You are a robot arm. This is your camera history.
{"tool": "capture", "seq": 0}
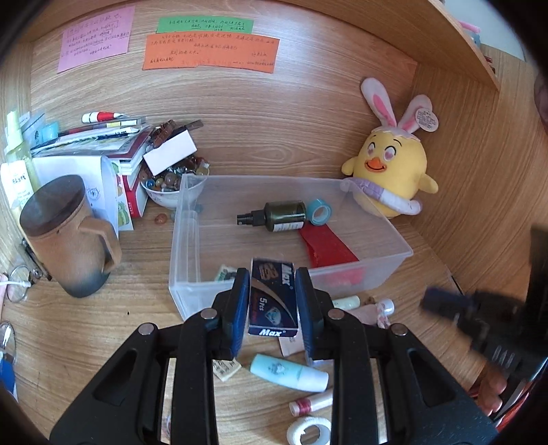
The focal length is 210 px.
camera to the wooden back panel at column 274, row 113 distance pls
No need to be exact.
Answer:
In camera coordinates, the wooden back panel at column 274, row 113 has a depth of 13in.
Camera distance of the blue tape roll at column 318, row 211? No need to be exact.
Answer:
Looking through the camera, the blue tape roll at column 318, row 211 is about 13in away.
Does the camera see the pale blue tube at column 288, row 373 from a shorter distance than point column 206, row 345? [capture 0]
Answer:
No
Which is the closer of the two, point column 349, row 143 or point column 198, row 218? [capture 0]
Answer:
Of point column 349, row 143 and point column 198, row 218, the lower depth value goes to point column 198, row 218.
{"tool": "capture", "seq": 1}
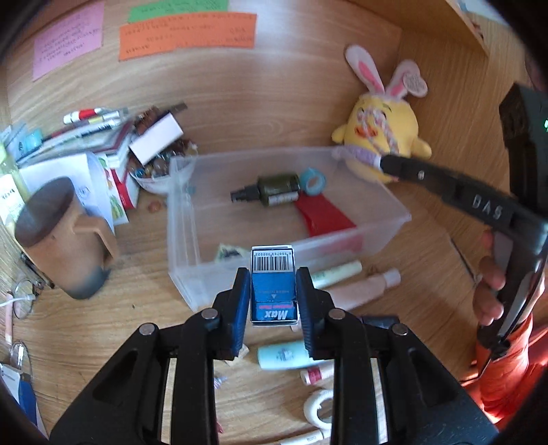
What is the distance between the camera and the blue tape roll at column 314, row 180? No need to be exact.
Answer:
The range from the camera to the blue tape roll at column 314, row 180 is 12in.
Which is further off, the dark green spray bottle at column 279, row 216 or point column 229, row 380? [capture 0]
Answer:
Ranking the dark green spray bottle at column 279, row 216 and point column 229, row 380 by depth, the farther comes out as the dark green spray bottle at column 279, row 216.
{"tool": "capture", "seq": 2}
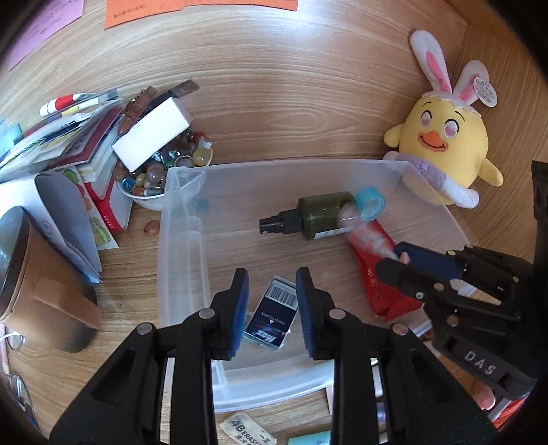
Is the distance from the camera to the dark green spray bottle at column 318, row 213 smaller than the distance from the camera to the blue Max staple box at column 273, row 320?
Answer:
No
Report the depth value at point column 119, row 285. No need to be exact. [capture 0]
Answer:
Along the camera's viewing axis, point column 119, row 285 is 8in out.
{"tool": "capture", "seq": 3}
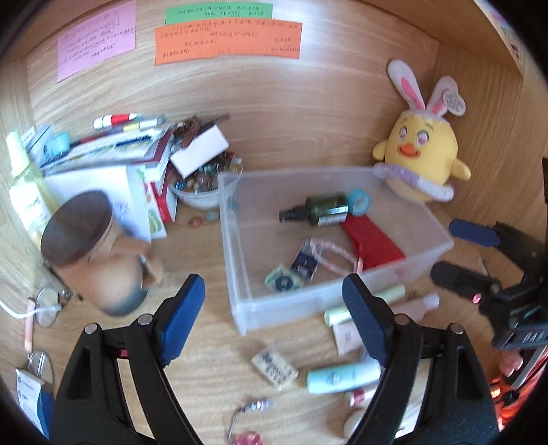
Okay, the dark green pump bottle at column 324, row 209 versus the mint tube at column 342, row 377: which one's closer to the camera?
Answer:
When the dark green pump bottle at column 324, row 209 and the mint tube at column 342, row 377 are compared by distance to the camera, the closer is the mint tube.
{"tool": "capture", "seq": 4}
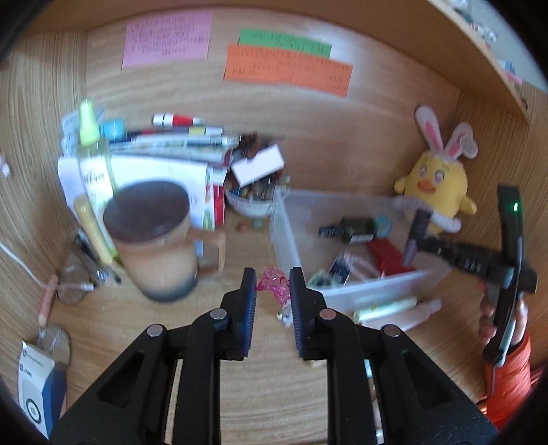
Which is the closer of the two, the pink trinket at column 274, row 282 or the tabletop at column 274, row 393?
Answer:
Of the pink trinket at column 274, row 282 and the tabletop at column 274, row 393, nearest the camera position is the pink trinket.
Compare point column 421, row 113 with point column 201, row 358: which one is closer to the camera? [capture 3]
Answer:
Between point column 201, row 358 and point column 421, row 113, the nearer to the camera turns out to be point column 201, row 358.
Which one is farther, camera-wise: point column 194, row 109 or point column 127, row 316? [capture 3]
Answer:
Seen from the camera, of point column 194, row 109 and point column 127, row 316 the further one is point column 194, row 109.
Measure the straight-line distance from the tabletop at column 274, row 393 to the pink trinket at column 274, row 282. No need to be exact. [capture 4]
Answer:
Measured point to point, the tabletop at column 274, row 393 and the pink trinket at column 274, row 282 are 5in apart.
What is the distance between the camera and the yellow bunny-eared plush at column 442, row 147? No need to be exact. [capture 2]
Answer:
The range from the camera to the yellow bunny-eared plush at column 442, row 147 is 8in.
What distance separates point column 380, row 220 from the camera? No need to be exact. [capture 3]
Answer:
The estimated depth of point column 380, row 220 from the camera is 12in.
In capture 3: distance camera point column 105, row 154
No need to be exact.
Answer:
Point column 105, row 154 has a depth from the camera of 6in.
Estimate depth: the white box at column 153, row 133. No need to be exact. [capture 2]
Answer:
The distance between the lens and the white box at column 153, row 133 is 6in.
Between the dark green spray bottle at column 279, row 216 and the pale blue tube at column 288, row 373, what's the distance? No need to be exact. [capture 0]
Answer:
The Euclidean distance from the dark green spray bottle at column 279, row 216 to the pale blue tube at column 288, row 373 measures 8in.
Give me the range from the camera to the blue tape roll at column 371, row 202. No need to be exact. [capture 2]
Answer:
The blue tape roll at column 371, row 202 has a depth from the camera of 9in.
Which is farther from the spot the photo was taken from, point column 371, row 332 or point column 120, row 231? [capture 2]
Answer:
Between point column 371, row 332 and point column 120, row 231, the object deeper in the scene is point column 120, row 231.
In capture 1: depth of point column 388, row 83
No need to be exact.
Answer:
Measured from the camera, point column 388, row 83 is 14in away.
